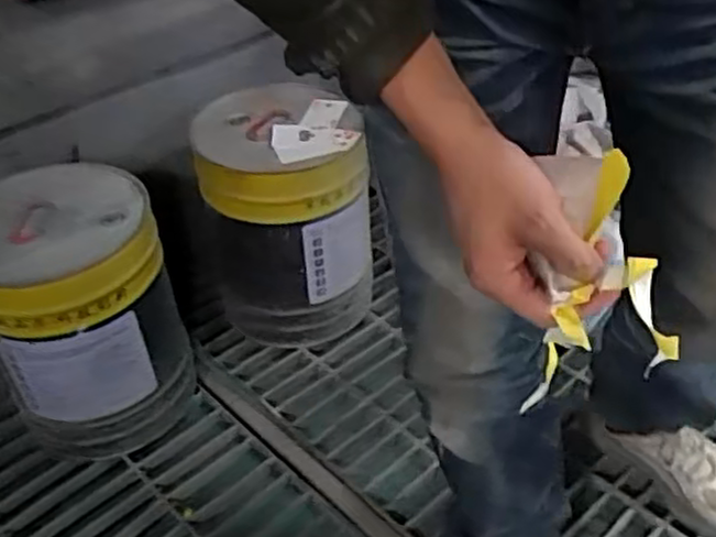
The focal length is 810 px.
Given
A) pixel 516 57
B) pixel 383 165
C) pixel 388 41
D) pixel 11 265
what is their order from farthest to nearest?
pixel 11 265, pixel 383 165, pixel 516 57, pixel 388 41

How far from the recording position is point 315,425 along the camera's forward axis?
3.854 feet

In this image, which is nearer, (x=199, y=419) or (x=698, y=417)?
(x=698, y=417)

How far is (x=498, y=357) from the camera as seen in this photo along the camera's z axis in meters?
0.718

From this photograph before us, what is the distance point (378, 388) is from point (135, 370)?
0.358 meters

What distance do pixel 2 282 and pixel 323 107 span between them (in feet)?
1.659

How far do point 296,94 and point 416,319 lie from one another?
579 millimetres

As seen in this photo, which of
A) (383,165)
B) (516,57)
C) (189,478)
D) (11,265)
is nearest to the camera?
(516,57)

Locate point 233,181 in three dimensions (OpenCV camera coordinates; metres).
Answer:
(-0.173, -0.122, 1.138)

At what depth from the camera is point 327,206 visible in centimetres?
113.4

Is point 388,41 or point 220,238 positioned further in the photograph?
point 220,238

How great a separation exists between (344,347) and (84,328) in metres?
0.430

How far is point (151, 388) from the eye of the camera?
3.653 ft

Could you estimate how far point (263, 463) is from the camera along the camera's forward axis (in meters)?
1.156

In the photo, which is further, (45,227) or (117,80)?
(117,80)

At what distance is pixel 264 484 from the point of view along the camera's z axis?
112.3cm

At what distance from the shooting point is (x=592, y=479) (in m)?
1.086

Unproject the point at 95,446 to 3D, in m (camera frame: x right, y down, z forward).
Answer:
(-0.354, 0.239, 1.103)

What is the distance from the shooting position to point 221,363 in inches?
49.53

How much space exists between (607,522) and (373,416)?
350 mm

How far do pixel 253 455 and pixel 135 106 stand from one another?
1.838ft

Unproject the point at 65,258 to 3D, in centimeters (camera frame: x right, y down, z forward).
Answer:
(-38.8, -1.4, 109.1)

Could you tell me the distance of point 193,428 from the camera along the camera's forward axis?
1.183 metres
